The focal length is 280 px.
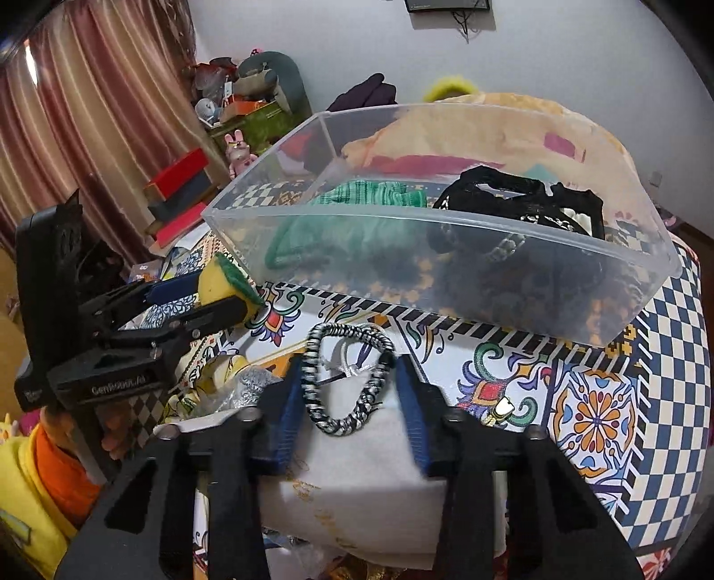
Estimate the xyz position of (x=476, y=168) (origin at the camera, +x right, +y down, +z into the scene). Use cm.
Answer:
(6.6, -6.6, 12.1)

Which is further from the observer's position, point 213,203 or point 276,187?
point 276,187

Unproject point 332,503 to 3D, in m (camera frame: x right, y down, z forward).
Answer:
(-0.005, 0.069, 0.073)

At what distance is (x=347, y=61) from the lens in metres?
1.143

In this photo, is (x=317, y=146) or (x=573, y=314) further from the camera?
(x=317, y=146)

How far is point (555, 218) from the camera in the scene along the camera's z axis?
0.292 ft

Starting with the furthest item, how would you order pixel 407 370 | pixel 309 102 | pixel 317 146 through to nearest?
pixel 309 102 > pixel 317 146 > pixel 407 370

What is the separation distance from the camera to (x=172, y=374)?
112 mm

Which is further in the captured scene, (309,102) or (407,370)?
(309,102)

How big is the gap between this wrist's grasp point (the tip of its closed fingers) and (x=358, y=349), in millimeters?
28

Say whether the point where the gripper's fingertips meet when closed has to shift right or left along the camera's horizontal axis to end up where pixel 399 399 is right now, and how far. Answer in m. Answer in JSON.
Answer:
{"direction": "right", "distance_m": 0.020}

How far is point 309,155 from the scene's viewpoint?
227mm

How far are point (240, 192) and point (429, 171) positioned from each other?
0.166 meters

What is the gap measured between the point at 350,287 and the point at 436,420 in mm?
105

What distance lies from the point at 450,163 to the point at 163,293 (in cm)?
26.6

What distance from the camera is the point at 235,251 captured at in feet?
0.597

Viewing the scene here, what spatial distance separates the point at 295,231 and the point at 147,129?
6.051 ft

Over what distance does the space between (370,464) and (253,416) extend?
0.144 feet

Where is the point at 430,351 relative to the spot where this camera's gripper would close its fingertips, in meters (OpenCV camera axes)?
(0.043, -0.007, 0.013)

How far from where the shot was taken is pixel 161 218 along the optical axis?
0.922 metres

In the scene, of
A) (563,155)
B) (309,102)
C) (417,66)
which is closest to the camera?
(563,155)

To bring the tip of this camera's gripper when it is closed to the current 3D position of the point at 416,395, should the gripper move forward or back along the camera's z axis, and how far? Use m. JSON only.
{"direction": "back", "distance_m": 0.038}

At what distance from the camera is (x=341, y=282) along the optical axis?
16.8 centimetres

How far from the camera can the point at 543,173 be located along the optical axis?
0.569ft

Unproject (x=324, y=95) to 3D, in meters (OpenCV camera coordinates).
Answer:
(-0.149, -1.244, 1.379)

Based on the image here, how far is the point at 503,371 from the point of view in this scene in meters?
0.122

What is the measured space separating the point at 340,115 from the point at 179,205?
0.991 m
